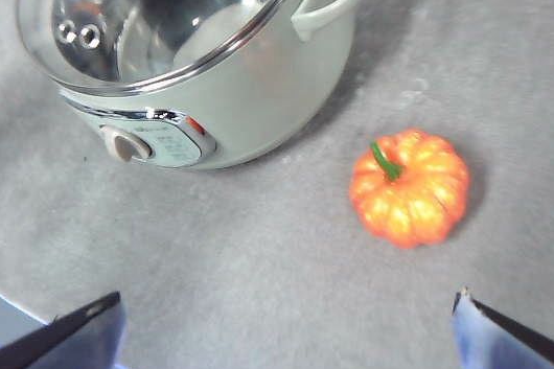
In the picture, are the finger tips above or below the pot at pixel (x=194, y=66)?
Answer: below
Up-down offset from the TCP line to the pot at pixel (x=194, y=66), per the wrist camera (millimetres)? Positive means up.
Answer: 52
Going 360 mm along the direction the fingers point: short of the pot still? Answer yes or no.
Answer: no
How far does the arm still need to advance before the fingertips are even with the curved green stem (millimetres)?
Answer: 188
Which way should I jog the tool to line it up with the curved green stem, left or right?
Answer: right
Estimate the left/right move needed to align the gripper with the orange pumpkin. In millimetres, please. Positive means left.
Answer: -80
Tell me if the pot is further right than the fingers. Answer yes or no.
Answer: no
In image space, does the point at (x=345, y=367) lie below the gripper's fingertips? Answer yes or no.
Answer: yes
